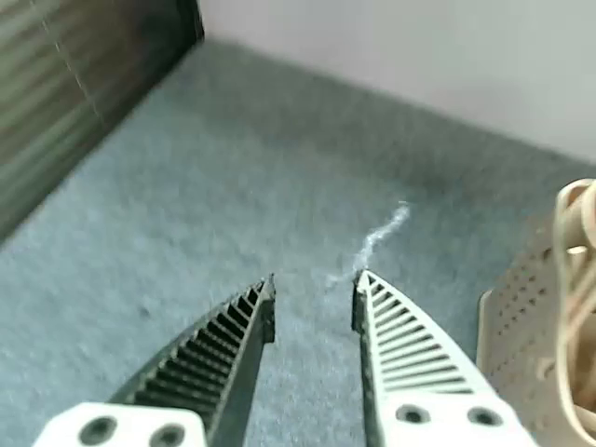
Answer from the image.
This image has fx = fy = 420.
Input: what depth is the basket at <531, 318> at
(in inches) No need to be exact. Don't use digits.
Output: ten inches
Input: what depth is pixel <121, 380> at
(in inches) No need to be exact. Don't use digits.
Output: fourteen inches
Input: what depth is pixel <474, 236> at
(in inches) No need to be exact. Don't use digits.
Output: sixteen inches
